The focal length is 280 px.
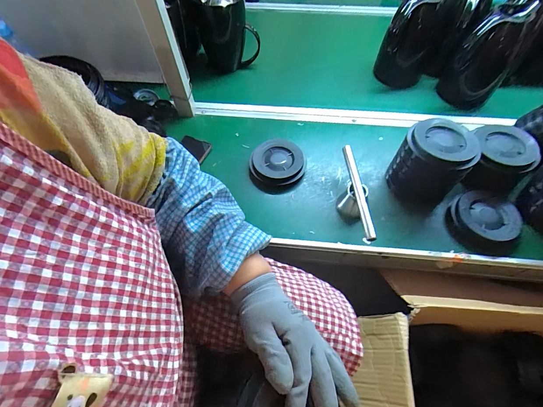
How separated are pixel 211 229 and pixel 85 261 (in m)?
0.145

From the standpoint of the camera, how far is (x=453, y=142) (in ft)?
1.642

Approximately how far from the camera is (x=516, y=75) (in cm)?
79.7

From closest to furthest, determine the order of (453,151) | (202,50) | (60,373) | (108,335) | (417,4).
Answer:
(60,373) → (108,335) → (453,151) → (417,4) → (202,50)

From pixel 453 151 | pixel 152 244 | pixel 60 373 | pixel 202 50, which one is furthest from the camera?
pixel 202 50

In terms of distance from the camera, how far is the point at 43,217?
0.601ft

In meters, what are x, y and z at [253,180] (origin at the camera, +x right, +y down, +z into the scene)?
(-0.039, -0.050, 0.597)

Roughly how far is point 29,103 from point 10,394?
0.175 m

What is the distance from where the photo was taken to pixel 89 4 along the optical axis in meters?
0.559

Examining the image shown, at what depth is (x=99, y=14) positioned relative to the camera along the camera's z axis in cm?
56.6

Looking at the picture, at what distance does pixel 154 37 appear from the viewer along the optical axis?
0.540m

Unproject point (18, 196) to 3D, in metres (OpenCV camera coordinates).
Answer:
(-0.155, -0.004, 0.171)

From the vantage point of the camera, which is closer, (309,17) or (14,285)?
(14,285)

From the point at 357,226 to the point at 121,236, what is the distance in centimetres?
42.5

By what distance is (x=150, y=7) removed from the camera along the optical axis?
491mm

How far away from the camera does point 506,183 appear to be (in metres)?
0.537

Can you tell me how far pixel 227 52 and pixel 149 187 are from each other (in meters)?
0.589

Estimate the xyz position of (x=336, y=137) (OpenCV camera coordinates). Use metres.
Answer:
(0.155, -0.158, 0.668)

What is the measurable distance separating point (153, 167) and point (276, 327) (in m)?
0.217

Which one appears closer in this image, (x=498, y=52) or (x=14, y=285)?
(x=14, y=285)

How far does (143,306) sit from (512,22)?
0.851m

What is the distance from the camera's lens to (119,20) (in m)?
0.548
